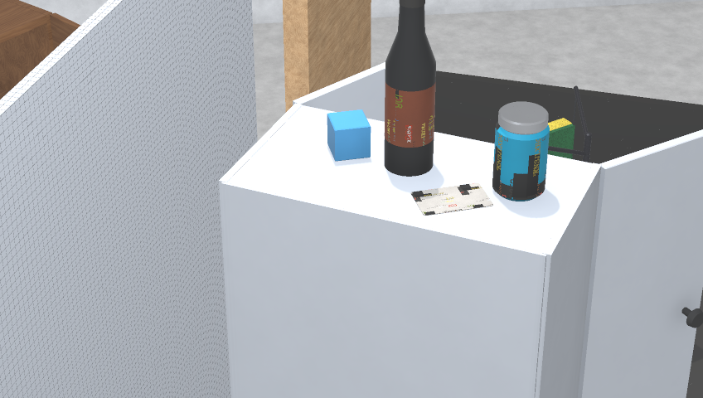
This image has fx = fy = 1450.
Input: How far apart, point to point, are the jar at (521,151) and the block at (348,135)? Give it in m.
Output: 0.2
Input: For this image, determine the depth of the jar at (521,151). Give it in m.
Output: 1.7
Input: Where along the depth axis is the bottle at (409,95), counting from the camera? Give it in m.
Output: 1.7
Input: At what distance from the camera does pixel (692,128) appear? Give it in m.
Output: 2.5
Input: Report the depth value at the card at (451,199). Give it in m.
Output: 1.7
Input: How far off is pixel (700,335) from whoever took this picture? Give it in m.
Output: 2.4
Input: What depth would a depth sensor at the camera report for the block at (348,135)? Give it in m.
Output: 1.8
